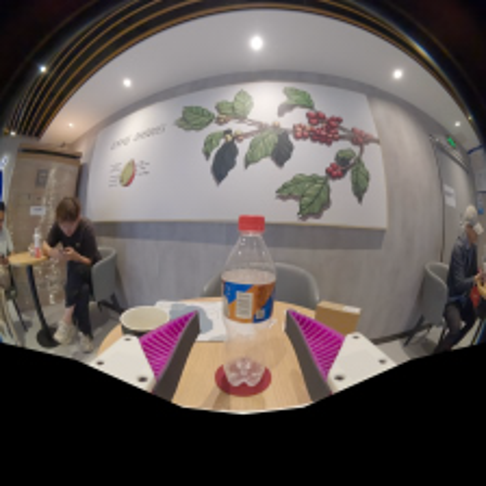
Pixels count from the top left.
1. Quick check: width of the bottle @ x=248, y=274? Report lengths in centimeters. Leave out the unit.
5.3
